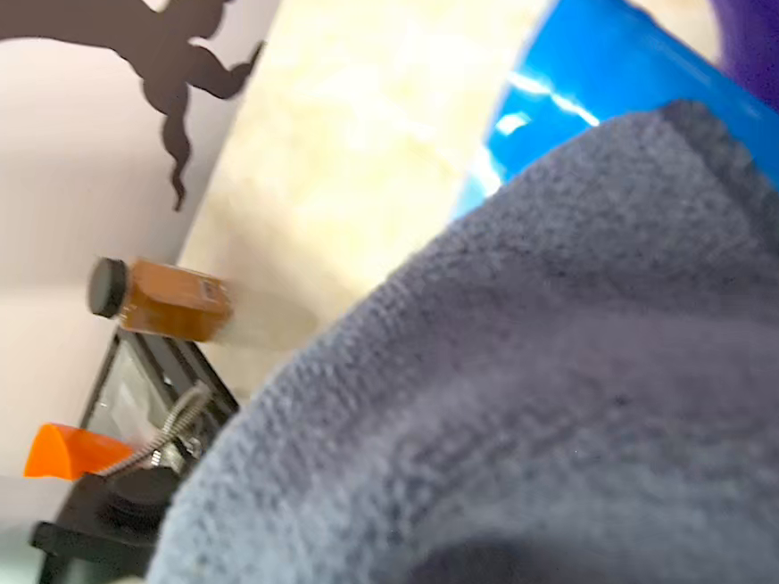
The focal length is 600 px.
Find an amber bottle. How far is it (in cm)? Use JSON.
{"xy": [176, 299], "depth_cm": 47.0}
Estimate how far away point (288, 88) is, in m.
0.49
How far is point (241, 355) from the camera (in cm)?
48.7
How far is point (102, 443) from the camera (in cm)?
54.2
